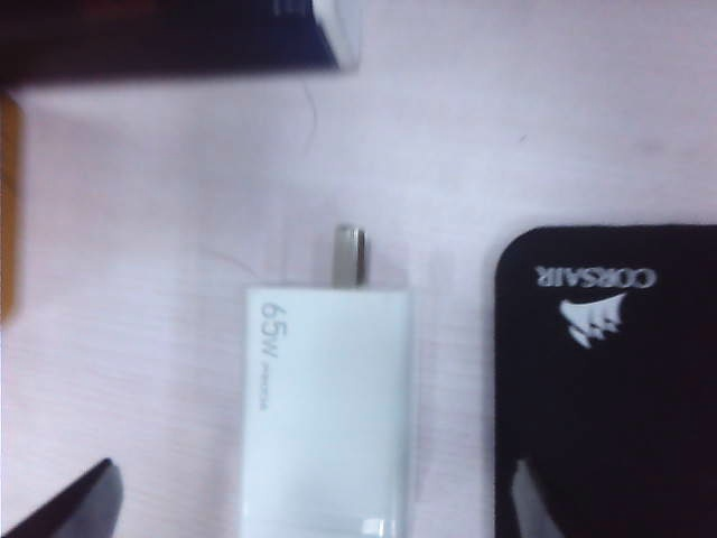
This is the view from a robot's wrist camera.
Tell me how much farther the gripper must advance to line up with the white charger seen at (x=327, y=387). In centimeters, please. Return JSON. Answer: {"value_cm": 3.5}
